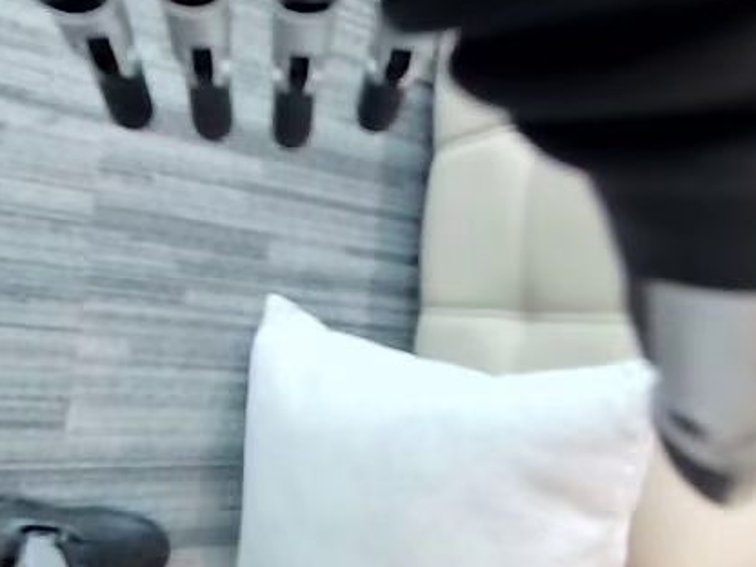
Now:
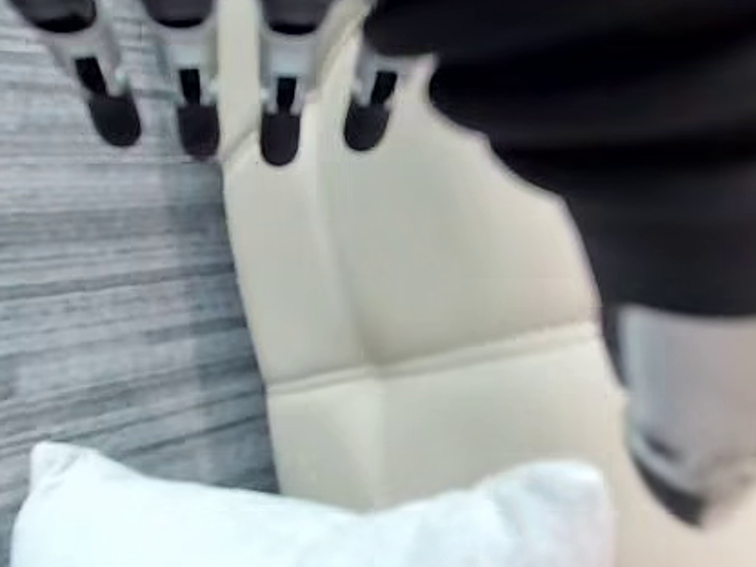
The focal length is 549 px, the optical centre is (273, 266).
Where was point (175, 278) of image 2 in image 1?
[373, 215]
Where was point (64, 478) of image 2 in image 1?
[287, 320]
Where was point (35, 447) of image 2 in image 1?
[269, 296]
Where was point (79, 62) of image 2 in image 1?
on the gripper
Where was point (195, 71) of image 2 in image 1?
on the gripper
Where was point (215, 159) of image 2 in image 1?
[421, 137]
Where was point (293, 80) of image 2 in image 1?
on the gripper
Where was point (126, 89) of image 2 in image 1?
on the gripper
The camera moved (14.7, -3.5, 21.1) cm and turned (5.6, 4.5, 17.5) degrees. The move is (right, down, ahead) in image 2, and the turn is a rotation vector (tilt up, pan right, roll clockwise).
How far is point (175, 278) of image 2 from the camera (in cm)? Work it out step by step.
In image 1: (373, 215)
Lens distortion: small
Without the rotation = (373, 215) rotated by (-5.6, -4.5, -17.5) degrees = (318, 248)
Shift in x = 318 - 175 = 143 px
Pixels from centre = 318 - 273 = 45 px
Depth = (focal length * move right - pixels from centre * move ahead) / shift = (549 * 14.7 - 45 * 21.1) / 143 = (8070.3 - 949.5) / 143 = 7120.8 / 143 = 49.8 cm
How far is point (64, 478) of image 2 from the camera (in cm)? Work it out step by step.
In image 1: (287, 320)
Lens distortion: small
Without the rotation = (287, 320) rotated by (-5.6, -4.5, -17.5) degrees = (268, 374)
Shift in x = 268 - 64 = 204 px
Pixels from centre = 268 - 273 = -5 px
Depth = (focal length * move right - pixels from centre * move ahead) / shift = (549 * 14.7 - (-5) * 21.1) / 204 = (8070.3 - (-105.5)) / 204 = 8175.8 / 204 = 40.1 cm
